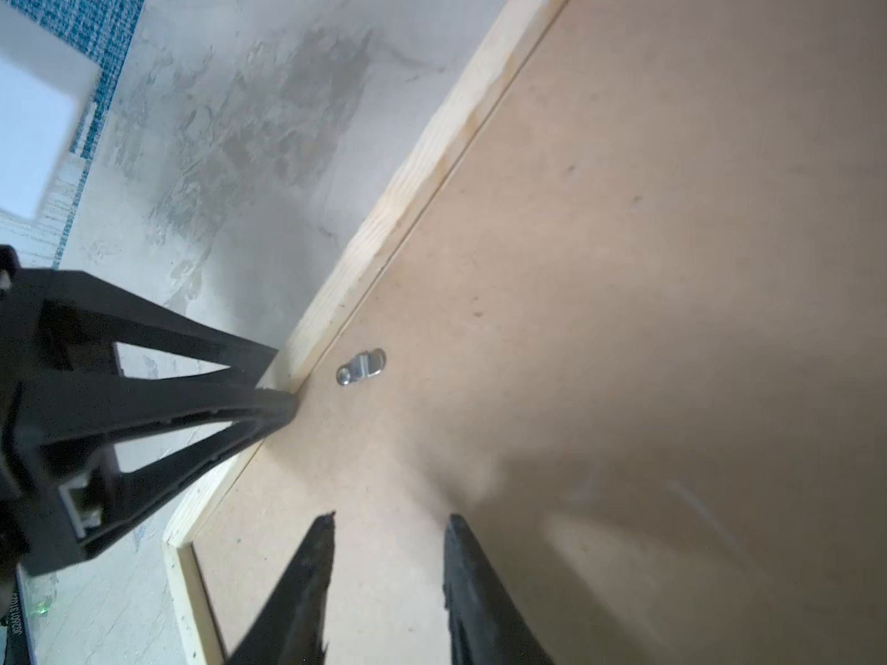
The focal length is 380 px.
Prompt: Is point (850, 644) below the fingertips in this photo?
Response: Yes.

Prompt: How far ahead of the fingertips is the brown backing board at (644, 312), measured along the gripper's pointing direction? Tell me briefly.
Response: Approximately 24 mm.

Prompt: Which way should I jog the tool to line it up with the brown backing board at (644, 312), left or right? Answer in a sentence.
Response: I'd say right.

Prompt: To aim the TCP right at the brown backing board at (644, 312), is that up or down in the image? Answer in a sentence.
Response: Move up in the image.

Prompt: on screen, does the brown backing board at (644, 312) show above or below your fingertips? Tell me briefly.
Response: In the frame, the brown backing board at (644, 312) is above the fingertips.

